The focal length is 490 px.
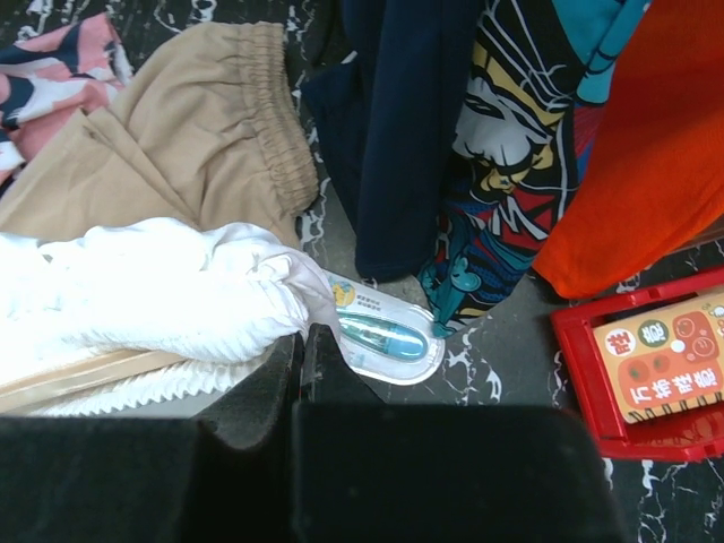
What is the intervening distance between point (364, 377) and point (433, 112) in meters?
0.256

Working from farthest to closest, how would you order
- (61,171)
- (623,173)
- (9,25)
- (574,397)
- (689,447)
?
1. (9,25)
2. (574,397)
3. (61,171)
4. (689,447)
5. (623,173)

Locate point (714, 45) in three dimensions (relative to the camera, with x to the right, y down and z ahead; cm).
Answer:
(14.9, -9.6, 21.7)

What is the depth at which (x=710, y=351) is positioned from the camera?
0.394 meters

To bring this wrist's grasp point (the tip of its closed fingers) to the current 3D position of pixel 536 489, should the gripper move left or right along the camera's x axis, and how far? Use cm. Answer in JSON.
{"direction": "right", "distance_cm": 2.8}

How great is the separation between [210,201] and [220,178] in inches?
0.86

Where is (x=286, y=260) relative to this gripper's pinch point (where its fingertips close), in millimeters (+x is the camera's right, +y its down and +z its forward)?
(-7, -23, 6)

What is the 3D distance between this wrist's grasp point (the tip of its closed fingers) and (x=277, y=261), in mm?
25

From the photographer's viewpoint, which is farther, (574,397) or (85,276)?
(574,397)

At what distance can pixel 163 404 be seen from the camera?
6.34 inches

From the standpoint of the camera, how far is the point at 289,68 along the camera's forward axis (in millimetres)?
469

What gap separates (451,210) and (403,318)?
0.108 meters

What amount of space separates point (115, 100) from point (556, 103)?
387 mm

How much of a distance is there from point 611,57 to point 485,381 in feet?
1.032

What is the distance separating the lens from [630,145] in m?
0.285

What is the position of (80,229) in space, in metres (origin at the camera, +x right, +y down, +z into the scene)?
(-0.237, -0.036, 0.398)

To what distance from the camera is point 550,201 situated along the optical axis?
9.94 inches

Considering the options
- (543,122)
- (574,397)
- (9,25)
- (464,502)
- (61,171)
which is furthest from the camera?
(9,25)

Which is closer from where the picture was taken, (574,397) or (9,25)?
(574,397)

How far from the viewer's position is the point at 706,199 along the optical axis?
0.280 meters

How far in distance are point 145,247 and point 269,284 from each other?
57 millimetres

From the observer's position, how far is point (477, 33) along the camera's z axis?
7.89 inches

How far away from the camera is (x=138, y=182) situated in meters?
0.402

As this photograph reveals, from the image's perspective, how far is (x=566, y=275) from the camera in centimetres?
40.2

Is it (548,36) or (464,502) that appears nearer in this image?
(464,502)

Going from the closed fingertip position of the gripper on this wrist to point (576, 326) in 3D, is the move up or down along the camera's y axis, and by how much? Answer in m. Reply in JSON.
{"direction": "down", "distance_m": 0.024}

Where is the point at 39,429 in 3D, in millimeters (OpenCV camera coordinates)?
(-22, 11, 32)
